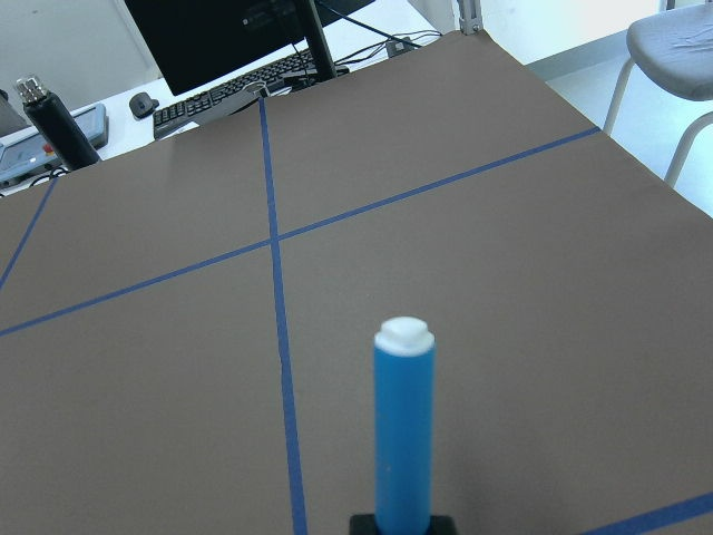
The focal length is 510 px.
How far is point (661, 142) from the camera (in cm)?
192.6
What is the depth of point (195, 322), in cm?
55.1
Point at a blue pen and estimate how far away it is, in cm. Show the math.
Pixel: (404, 344)
Edges: (375, 425), (431, 425)
Span in pixels = 431 - 375 = 56 px
Real span ≈ 1.5 cm
Depth = focal length * real span / span in pixels = 510 * 1.5 / 56 = 13.7 cm
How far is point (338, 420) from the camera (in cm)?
41.8
